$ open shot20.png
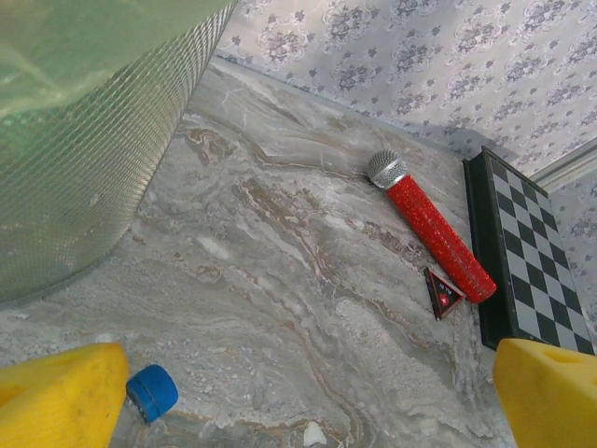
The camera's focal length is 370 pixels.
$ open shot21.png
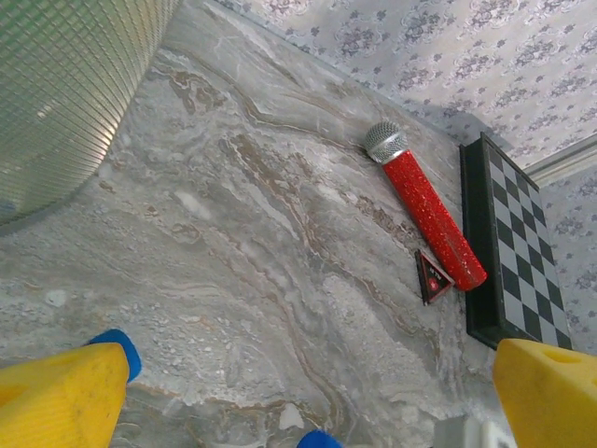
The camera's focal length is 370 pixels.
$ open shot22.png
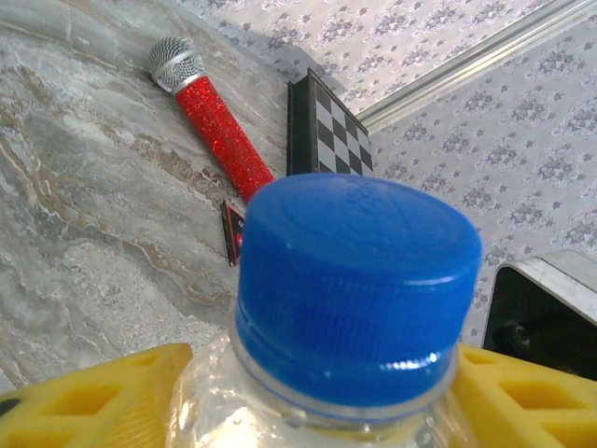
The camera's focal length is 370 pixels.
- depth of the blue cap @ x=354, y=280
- 5.5 cm.
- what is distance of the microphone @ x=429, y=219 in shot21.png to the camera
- 44.1 cm.
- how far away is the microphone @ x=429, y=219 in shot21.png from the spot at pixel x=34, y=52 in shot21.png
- 41.0 cm.
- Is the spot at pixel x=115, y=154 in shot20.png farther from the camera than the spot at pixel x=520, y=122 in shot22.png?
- No.
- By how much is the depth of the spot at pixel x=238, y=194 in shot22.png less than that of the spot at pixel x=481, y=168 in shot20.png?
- 22.1 cm.
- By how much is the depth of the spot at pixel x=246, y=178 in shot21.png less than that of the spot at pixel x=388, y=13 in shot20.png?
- 12.2 cm.
